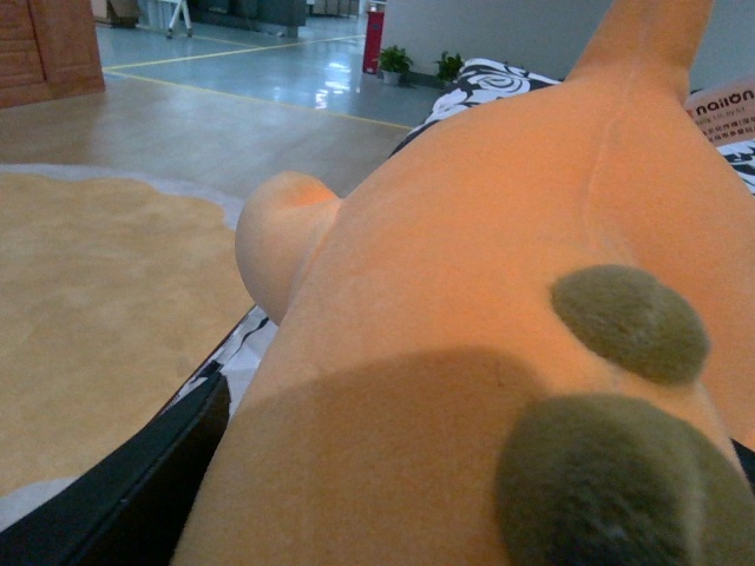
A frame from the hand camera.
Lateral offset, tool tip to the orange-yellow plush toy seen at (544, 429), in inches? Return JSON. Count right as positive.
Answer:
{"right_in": 0.7}
